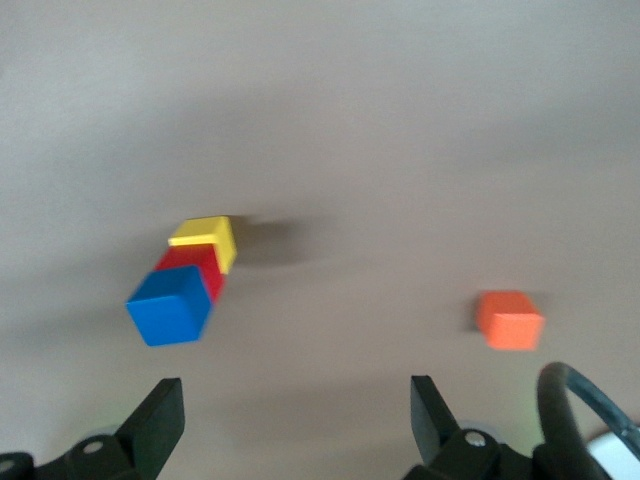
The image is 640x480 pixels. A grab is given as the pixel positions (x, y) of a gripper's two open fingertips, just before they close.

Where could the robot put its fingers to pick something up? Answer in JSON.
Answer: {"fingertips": [[124, 286], [223, 314]]}

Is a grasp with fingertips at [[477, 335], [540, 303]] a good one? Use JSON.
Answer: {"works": true}

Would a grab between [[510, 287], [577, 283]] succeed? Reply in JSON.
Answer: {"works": false, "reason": "misses"}

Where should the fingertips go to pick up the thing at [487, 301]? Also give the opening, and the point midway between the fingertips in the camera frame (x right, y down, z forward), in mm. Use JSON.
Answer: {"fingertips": [[479, 337], [535, 294]], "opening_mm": 85, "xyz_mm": [225, 92, 469]}

